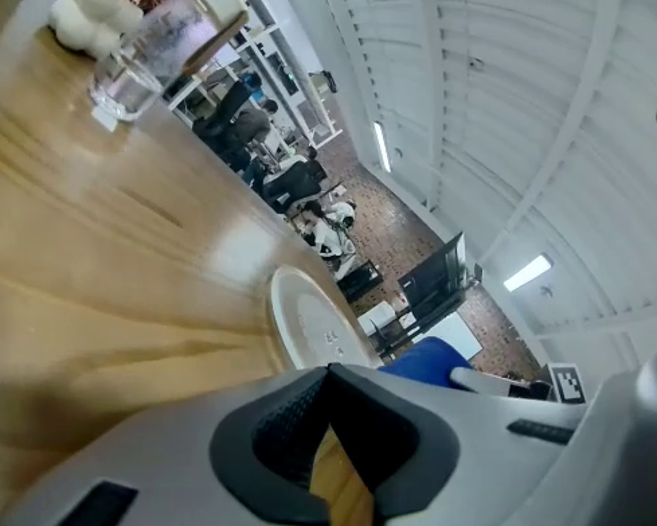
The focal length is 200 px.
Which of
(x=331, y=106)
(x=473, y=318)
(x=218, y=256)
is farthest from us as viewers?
(x=331, y=106)

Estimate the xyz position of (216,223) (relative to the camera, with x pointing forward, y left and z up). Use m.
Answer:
(0.204, 0.122, 0.043)

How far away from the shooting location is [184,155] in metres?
0.217

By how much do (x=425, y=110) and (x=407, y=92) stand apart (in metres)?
0.369

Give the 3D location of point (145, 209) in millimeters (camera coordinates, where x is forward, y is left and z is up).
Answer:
(115, 132, 40)

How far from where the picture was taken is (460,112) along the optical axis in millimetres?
1800

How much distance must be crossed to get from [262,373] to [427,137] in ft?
11.688

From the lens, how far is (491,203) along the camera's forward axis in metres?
2.310

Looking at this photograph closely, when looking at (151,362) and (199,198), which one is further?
(199,198)

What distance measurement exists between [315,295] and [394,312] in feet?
10.537

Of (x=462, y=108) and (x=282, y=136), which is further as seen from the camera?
(x=282, y=136)

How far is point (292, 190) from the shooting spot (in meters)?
2.191

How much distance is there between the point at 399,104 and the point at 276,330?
3.686 m

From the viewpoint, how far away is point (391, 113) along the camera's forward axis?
2.937 metres

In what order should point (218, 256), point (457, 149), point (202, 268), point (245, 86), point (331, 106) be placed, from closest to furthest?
1. point (202, 268)
2. point (218, 256)
3. point (245, 86)
4. point (457, 149)
5. point (331, 106)

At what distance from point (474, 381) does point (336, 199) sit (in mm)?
4563

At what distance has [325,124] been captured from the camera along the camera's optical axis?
302.1cm

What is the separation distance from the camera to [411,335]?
195.1 cm

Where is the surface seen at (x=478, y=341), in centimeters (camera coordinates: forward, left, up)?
(276.0, -247.8, -126.9)

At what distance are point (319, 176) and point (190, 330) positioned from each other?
7.670 ft

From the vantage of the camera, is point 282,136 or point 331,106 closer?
point 282,136

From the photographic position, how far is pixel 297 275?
0.303 m

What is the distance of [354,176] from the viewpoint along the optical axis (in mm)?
4546
